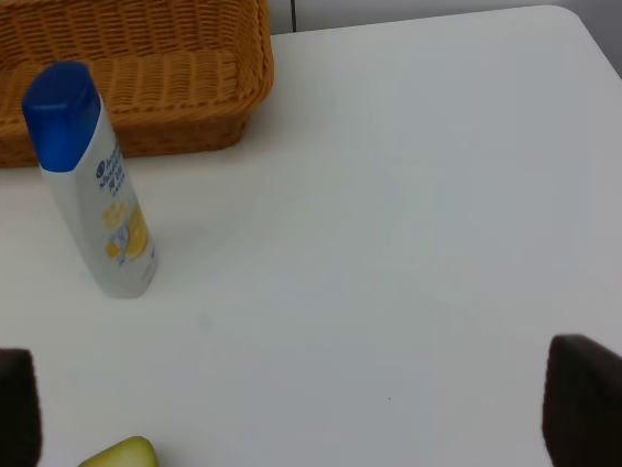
Please work out how wide the tube located at (94, 193) is. Answer: 4.8 cm
How far away from the viewer does the tube located at (94, 193) sit? Answer: 39.2 cm
Say the depth of the orange basket located at (105, 61). Answer: 68.7 cm
